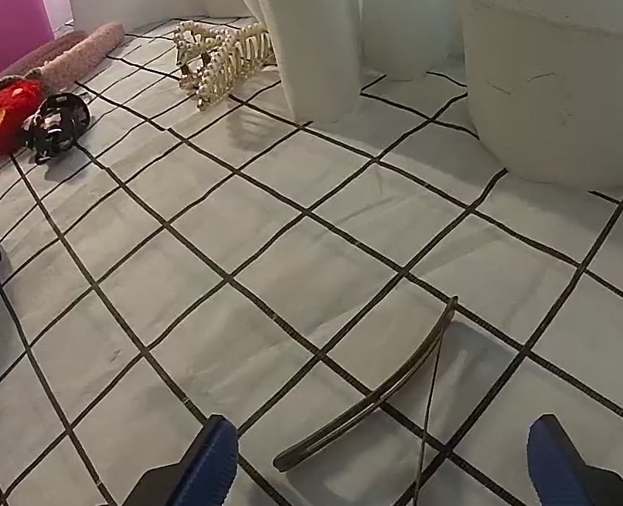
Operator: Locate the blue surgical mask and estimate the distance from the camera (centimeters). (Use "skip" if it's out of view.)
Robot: skip
Operator: What's the camera depth reading for point column 158, row 194? Round it.
Robot: 21 cm
Operator: the depth at point column 82, row 427? Round it.
Robot: 14 cm
Operator: Which is farther from the spot the photo was taken from, point column 566, row 124 or the thin hair clip? (Use "skip" if it's out of view.)
Robot: point column 566, row 124
